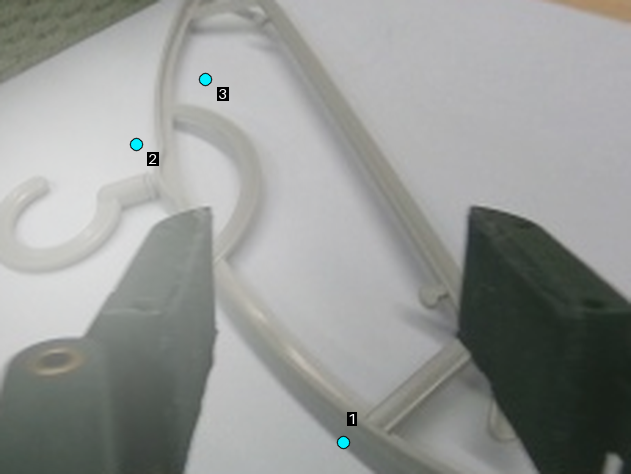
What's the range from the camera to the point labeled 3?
0.365 meters
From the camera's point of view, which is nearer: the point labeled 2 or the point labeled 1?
the point labeled 1
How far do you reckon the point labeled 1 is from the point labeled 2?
0.198 meters
